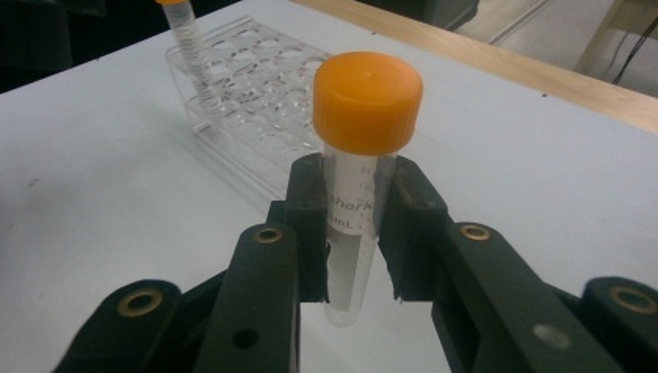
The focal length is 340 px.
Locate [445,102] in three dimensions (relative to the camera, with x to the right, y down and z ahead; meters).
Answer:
(0.108, -0.078, 0.315)

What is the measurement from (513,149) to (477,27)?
198.0 cm

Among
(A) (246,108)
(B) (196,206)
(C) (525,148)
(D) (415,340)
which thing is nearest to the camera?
(D) (415,340)

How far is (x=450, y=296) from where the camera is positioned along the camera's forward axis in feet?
0.24

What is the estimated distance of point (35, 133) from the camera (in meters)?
0.29

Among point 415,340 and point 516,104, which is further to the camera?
point 516,104

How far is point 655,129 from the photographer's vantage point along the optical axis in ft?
1.04

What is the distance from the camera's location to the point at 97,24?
0.47 metres

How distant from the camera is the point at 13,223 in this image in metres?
0.23

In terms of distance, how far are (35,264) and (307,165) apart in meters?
0.23

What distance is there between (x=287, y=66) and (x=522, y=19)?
229.4 centimetres

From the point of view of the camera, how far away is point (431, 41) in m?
0.43

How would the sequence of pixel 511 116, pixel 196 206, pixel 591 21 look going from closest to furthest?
pixel 196 206, pixel 511 116, pixel 591 21

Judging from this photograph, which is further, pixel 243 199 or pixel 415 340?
pixel 243 199

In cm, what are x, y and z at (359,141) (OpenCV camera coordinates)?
(0.5, -0.7, 5.7)

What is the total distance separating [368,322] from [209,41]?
223 mm

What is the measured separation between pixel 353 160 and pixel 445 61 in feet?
1.14

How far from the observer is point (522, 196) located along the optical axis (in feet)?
0.79

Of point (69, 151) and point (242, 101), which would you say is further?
point (69, 151)

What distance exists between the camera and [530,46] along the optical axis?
177.4 centimetres

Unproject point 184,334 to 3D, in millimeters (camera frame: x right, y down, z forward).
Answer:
(-25, 26, 59)

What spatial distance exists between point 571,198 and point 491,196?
5.6cm

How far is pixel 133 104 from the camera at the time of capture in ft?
1.06
